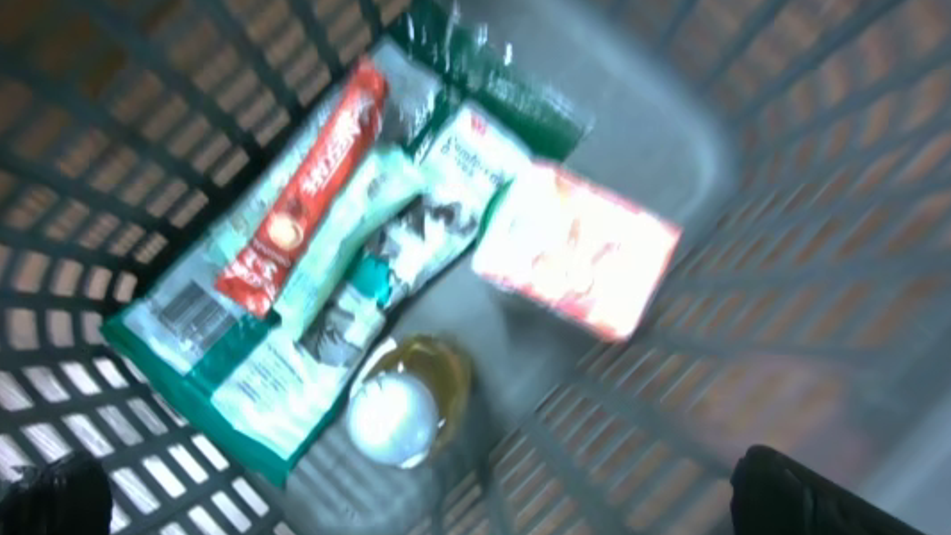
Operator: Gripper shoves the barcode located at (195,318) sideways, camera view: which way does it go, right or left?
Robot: left
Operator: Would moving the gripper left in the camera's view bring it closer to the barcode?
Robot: yes
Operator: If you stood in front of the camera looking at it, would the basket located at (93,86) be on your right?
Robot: yes
